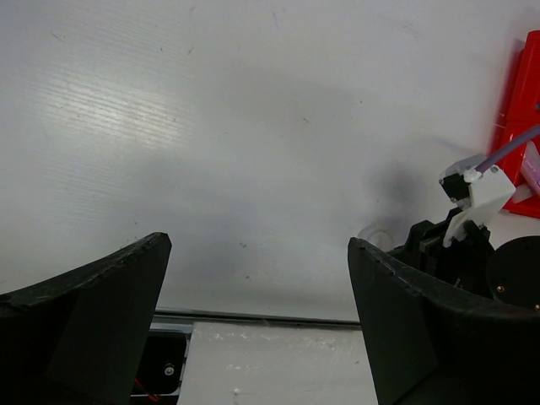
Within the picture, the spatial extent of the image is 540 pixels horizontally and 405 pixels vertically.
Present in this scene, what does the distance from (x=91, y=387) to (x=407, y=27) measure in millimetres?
472

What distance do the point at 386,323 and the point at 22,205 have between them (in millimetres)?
339

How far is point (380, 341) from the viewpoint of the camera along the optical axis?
0.105 metres

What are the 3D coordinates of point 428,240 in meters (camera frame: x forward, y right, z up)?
(0.311, 0.149, -0.033)

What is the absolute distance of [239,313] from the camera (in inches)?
15.57

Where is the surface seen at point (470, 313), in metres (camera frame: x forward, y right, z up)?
(0.063, 0.039, -0.021)

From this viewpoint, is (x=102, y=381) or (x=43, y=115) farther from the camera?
(x=43, y=115)

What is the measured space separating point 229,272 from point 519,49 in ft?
1.684

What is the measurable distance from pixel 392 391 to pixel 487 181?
0.252 meters

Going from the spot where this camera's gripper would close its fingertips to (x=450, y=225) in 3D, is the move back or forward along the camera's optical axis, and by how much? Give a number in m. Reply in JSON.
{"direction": "forward", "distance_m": 0.152}

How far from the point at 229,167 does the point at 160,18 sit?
0.160 meters

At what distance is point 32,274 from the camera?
318 millimetres

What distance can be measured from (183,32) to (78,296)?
12.41 inches

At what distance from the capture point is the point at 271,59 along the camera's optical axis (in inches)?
14.14

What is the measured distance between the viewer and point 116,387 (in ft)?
0.336

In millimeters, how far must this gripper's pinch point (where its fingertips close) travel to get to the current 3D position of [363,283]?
50

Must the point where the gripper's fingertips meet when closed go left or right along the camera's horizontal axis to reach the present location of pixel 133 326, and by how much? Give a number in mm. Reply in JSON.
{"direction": "left", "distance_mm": 41}

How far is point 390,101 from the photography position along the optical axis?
41.6 cm

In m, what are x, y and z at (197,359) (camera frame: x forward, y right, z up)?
(0.380, -0.084, -0.177)

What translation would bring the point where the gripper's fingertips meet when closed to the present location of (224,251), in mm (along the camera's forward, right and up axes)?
(227, -45, -35)

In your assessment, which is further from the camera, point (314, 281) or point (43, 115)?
point (314, 281)

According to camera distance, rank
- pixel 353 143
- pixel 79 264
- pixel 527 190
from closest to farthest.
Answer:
pixel 79 264 → pixel 353 143 → pixel 527 190

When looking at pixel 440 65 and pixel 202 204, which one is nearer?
pixel 202 204

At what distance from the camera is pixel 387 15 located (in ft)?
1.300

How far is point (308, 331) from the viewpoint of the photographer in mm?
425

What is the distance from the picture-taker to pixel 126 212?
337 mm

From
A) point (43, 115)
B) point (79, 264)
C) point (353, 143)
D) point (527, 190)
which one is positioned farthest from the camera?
point (527, 190)
